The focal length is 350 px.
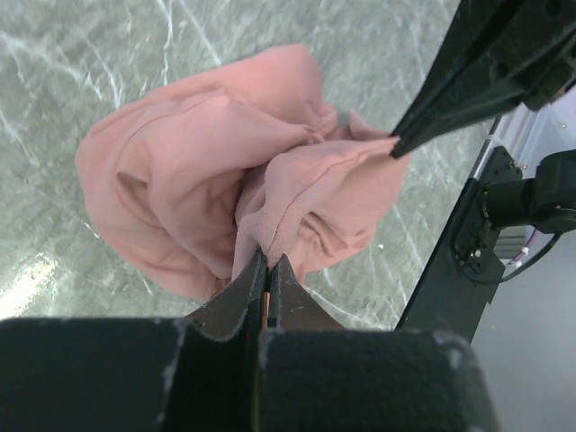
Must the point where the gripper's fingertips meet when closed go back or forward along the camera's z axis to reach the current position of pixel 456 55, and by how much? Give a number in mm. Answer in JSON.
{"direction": "forward", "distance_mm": 23}

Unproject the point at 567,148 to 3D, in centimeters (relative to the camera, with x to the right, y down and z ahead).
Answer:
(51.4, -12.7, 63.7)

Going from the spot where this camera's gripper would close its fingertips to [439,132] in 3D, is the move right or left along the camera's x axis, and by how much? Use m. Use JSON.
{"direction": "right", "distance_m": 0.097}

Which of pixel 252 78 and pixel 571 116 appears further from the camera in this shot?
pixel 571 116

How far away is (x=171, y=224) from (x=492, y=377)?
0.487 metres

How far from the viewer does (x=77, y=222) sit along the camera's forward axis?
0.908 feet

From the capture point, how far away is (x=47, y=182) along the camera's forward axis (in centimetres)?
27.0

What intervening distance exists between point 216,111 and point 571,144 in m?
0.691

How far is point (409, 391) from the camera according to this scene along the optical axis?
3.0cm

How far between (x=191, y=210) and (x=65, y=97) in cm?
14.9

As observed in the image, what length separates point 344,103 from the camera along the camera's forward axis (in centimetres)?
41.2

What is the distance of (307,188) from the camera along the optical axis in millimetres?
167

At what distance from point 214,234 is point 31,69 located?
195mm

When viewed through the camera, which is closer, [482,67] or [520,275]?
[482,67]

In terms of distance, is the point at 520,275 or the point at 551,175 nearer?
the point at 551,175

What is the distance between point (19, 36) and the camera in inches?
10.67

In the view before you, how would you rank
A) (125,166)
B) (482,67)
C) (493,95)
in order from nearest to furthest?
(482,67)
(493,95)
(125,166)

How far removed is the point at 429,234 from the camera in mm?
455

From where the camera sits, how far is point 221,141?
245 mm

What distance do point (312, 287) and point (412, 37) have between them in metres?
0.369

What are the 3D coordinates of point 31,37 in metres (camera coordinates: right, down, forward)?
(-0.201, -0.143, 0.275)

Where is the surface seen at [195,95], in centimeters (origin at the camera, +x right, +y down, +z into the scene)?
(-7.4, -10.0, 28.6)

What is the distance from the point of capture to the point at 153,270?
0.284 m

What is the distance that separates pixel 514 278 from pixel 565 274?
0.148 meters

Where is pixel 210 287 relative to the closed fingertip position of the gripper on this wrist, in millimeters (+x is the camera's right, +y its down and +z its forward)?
(-59, 41, 151)

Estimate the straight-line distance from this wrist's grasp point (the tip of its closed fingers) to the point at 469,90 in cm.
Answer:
13.0

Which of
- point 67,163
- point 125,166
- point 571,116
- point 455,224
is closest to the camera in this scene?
point 125,166
